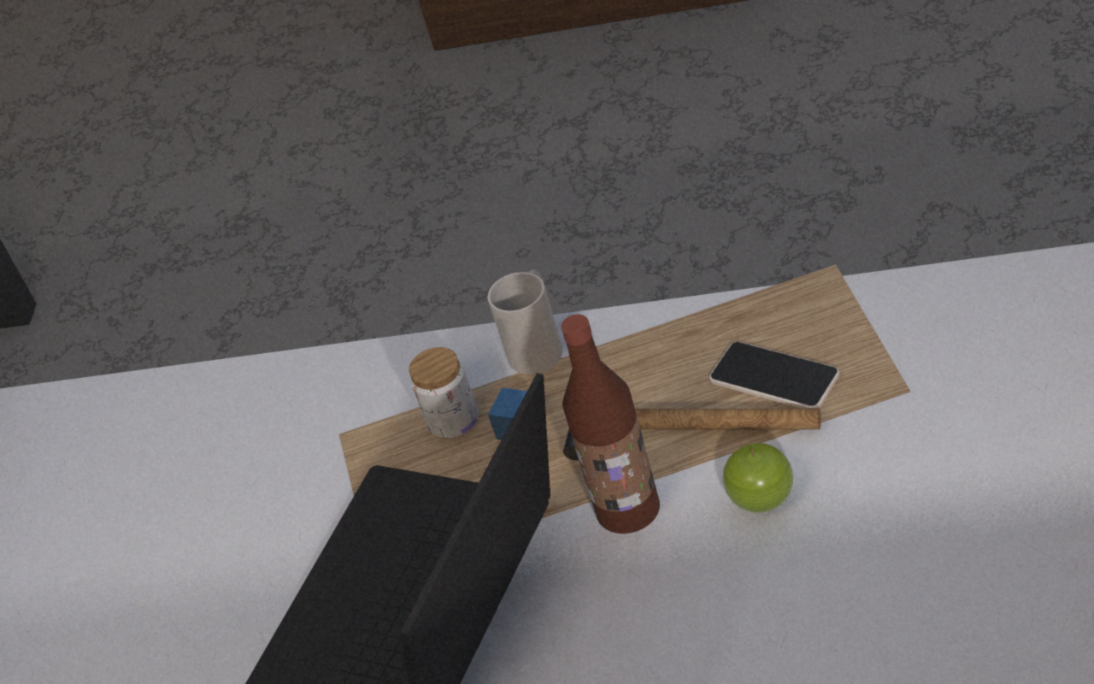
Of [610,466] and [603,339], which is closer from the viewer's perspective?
[610,466]

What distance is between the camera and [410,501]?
2233mm

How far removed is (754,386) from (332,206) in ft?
5.464

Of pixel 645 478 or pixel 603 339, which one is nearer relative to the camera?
pixel 645 478

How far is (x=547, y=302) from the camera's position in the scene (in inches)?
91.15

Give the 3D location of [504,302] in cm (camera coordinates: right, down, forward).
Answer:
(-5.3, -5.0, 235.5)

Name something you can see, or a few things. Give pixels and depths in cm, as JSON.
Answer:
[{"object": "laptop", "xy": [398, 560], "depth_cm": 216.9}, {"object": "phone", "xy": [774, 375], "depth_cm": 225.6}]

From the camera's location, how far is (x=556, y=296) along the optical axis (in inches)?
133.82

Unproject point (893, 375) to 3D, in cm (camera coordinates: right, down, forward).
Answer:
(41.3, 4.0, 222.5)

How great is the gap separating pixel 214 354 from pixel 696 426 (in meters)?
1.506

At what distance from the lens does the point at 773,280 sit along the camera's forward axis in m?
3.306

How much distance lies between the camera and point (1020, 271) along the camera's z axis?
2.304 meters

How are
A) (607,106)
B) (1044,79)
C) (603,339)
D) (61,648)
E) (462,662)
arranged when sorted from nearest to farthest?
1. (462,662)
2. (61,648)
3. (603,339)
4. (1044,79)
5. (607,106)

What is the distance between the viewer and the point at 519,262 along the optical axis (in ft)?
11.449

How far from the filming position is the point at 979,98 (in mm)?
3537

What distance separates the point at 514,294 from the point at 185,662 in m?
0.605

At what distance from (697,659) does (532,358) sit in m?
0.503

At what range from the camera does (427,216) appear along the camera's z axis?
3645 mm
